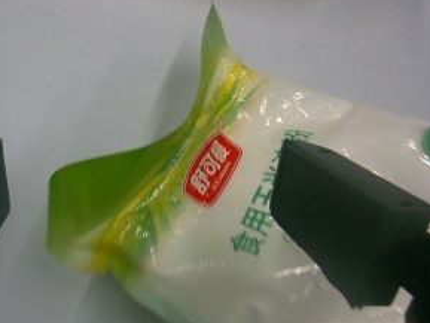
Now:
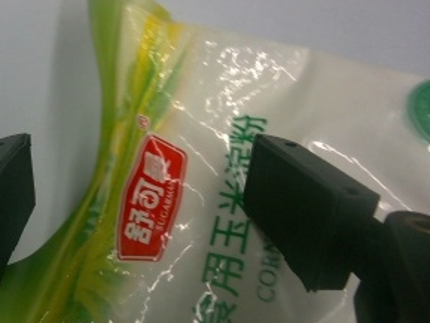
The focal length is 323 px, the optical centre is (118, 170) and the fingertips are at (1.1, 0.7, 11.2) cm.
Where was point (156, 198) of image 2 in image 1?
[214, 169]
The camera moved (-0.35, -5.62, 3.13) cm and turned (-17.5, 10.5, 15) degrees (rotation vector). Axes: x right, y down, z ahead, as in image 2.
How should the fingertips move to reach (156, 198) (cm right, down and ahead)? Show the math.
Same point in image 1: (214, 169)
Lens distortion: small
Without the rotation = (214, 169) rotated by (17.5, -10.5, -15) degrees = (139, 52)
Parallax in y = 52 - 198 = -146 px
Pixels from centre = 52 - 170 = -118 px
Depth = (focal length * move down - pixels from centre * move ahead) / parallax = (323 * (-5.62) - (-118) * 3.13) / (-146) = (-1815.26 - (-369.34)) / (-146) = -1445.92 / (-146) = 9.9 cm
Right of the camera = (x - centre x) * depth / focal length = (156 - 118) * 9.9 / 323 = 1.2 cm
Down from the camera = (y - centre y) * depth / focal length = (198 - 170) * 9.9 / 323 = 0.9 cm
Offset = (right, down, depth) - fingertips = (1.2, 0.9, 9.9) - (1.1, 0.7, 11.2) = (0.1, 0.2, -1.3) cm
Between the fingers? yes
